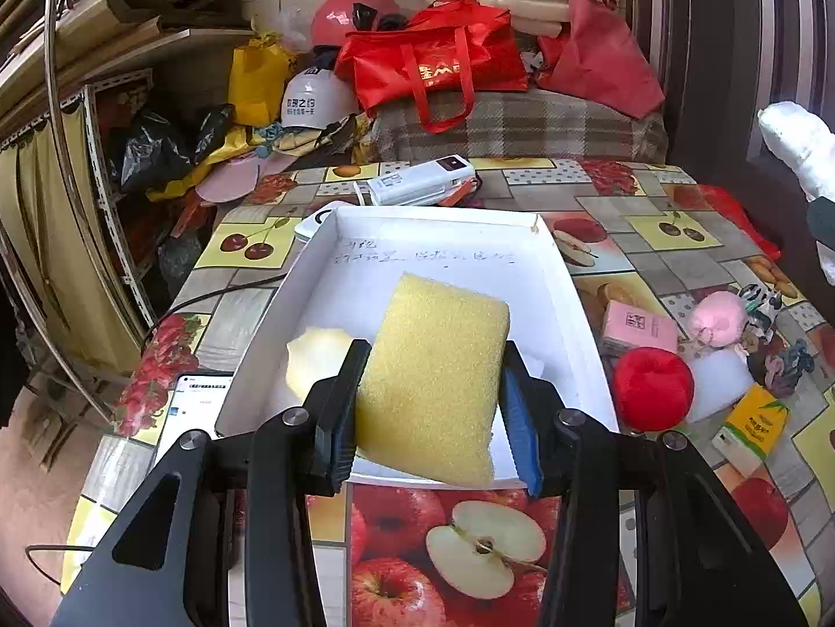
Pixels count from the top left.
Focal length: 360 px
Operator: A cursor meant for the red plush apple was placed on the yellow sponge by mistake. Which direction, as seen in this photo, corrects it: right or left?
Robot: right
Operator: For the red plush apple to come late in a sideways sweep across the picture, which side should the sweep start on, left or right?
Robot: left
Operator: If the red plush apple were picked up and set down right beside the yellow sponge, would it have moved mostly away from the camera or toward the camera?
Robot: toward the camera
Operator: Would the red plush apple need a longer hook than the yellow sponge to pull it in to the camera?
Robot: yes
Operator: If the pink pompom stays put and the yellow sponge is nudged so they touch, which way is the yellow sponge nudged, left or right, as the camera sees it?
Robot: right
Operator: Moving sideways at a steady speed, the pink pompom would exit the picture slowest by heading which way, right or left?
Robot: left
